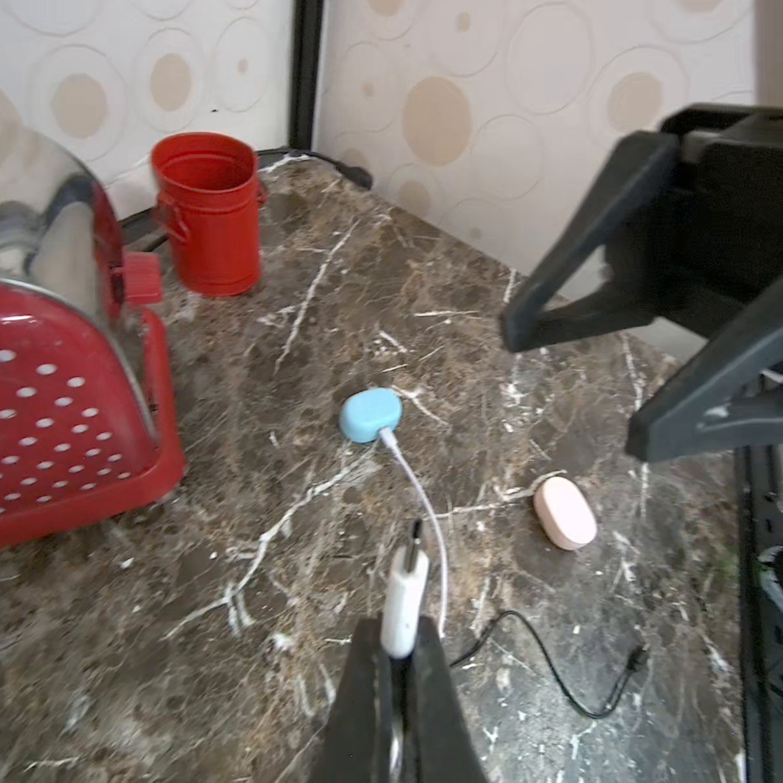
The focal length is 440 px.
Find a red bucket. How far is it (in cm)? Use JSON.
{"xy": [205, 167], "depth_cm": 44.9}
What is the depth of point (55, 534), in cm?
31.1
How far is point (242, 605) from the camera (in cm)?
31.2
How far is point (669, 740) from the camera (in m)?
0.328
